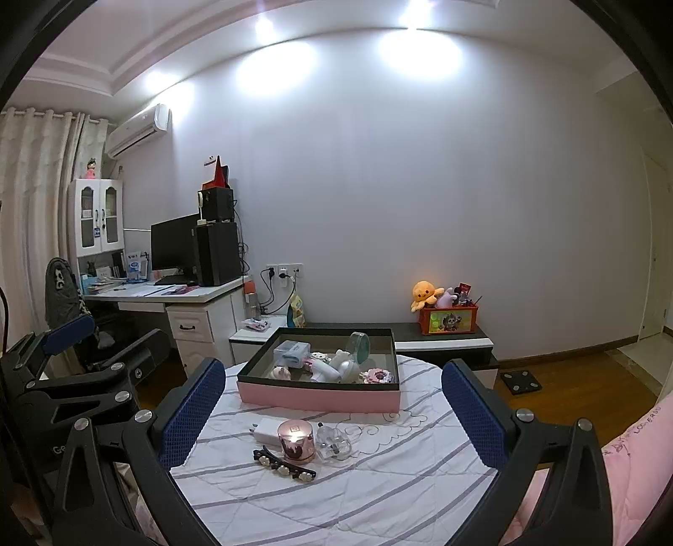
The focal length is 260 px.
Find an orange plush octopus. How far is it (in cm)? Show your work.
Pixel: (424, 292)
Opposite edges: (421, 309), (431, 283)
Apparent size = √((431 − 421)² + (309 − 283)²) = 28 px
Actual size ≈ 15.1 cm
Depth = focal length × actual size / apparent size = 260 × 15.1 / 28 = 140.2 cm
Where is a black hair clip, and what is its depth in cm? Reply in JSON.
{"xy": [263, 455], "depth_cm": 28.2}
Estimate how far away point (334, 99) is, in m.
1.328
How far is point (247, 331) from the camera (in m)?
1.449
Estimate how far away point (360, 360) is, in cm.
52.3
